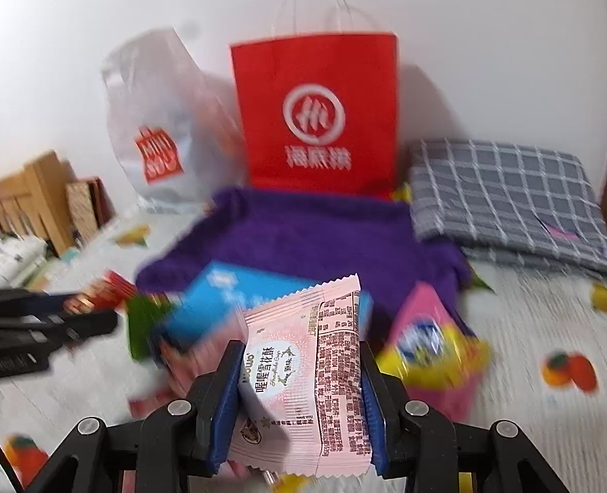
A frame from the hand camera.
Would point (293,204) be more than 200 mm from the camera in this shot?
yes
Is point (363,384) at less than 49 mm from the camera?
no
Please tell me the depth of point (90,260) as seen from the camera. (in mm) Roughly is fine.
Roughly 425 mm from the viewpoint.
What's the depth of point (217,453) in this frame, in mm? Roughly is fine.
It's 61 mm away.
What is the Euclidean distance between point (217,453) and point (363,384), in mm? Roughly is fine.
49 mm
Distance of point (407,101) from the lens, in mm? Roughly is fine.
Around 471 mm.
